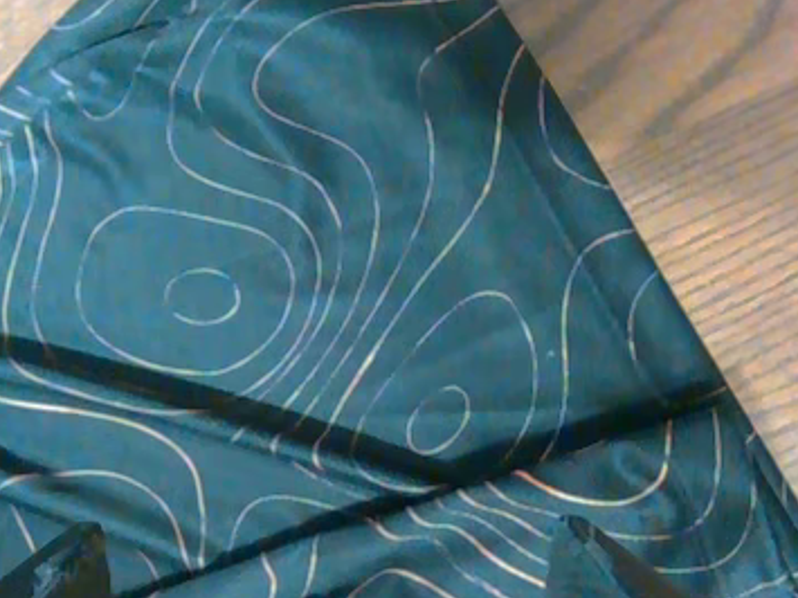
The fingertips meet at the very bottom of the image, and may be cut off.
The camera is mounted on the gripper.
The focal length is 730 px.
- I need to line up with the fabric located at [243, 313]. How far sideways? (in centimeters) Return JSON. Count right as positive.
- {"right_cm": -2.9}
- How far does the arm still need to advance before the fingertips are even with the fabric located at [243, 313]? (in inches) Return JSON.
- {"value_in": 6.5}
